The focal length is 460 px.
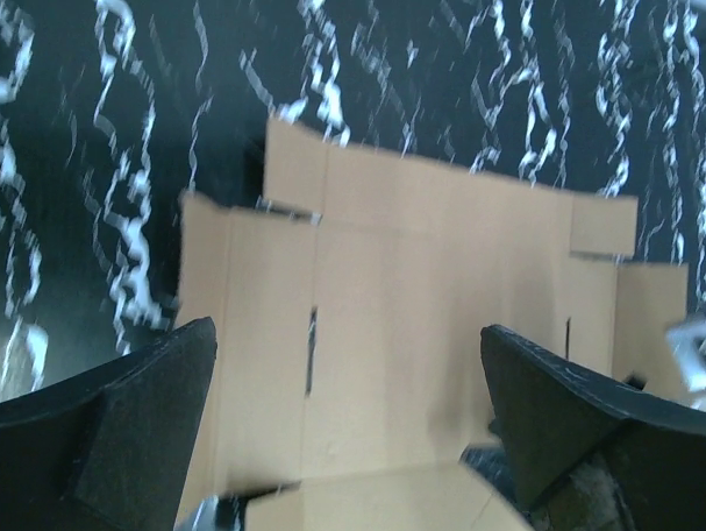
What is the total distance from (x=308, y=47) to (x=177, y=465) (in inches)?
11.26

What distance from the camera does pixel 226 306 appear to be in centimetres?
28.9

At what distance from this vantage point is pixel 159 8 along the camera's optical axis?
27.7 centimetres

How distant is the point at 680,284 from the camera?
42.7cm

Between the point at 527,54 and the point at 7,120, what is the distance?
1.300ft

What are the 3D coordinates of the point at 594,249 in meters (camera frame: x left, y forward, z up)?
(-0.237, 0.439, 0.015)

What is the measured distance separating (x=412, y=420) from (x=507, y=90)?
0.29 m

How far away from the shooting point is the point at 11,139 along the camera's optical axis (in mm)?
244

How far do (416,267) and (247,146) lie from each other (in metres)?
0.15

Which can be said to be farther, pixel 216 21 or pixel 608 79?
pixel 608 79

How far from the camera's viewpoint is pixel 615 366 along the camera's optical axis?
44.9 centimetres

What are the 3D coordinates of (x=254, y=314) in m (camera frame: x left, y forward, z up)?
(0.065, 0.297, -0.032)

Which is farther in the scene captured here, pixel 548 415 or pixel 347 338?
pixel 347 338

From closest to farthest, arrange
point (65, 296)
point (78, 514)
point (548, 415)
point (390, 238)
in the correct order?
point (78, 514) < point (548, 415) < point (65, 296) < point (390, 238)

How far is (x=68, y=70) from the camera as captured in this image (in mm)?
255

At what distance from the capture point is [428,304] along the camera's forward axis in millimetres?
355

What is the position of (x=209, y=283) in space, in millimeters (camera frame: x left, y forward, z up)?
(87, 277, -11)

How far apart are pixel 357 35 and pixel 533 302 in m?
0.27

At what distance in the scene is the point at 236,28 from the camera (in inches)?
11.68

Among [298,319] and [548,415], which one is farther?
[298,319]

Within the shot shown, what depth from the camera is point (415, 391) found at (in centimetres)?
34.8

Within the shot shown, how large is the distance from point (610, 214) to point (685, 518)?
44.5 centimetres

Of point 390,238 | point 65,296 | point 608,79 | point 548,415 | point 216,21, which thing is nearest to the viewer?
point 548,415
